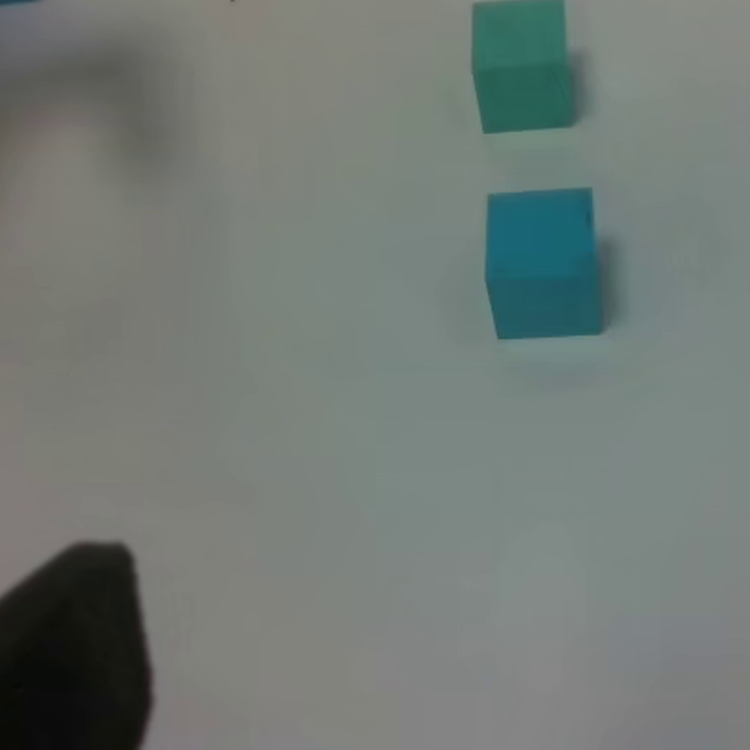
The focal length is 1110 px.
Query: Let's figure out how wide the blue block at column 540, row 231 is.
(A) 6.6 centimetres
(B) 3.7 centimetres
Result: B
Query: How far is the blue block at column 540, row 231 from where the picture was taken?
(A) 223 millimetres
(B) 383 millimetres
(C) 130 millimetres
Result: B
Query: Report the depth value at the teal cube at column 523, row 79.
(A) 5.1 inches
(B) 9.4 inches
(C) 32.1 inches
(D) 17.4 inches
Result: D
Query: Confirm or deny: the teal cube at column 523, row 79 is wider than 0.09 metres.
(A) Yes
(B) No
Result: B
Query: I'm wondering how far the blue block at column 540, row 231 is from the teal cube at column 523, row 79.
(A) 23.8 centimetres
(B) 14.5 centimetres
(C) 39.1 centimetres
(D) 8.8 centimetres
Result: D
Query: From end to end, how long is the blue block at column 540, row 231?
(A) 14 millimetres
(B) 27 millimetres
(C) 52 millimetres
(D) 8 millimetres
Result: C
